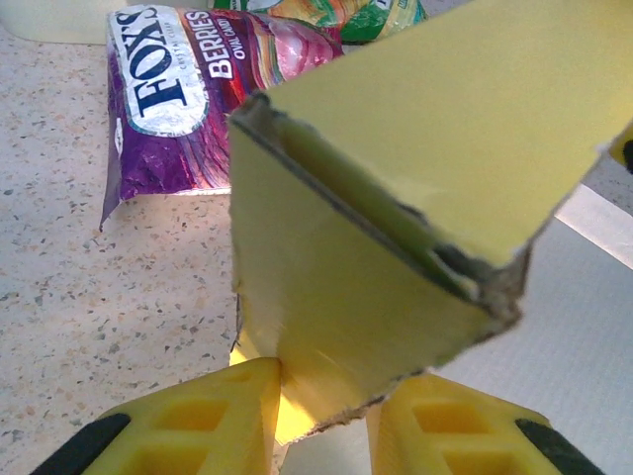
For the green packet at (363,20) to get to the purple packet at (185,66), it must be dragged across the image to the left.
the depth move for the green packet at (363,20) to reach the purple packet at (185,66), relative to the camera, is closer
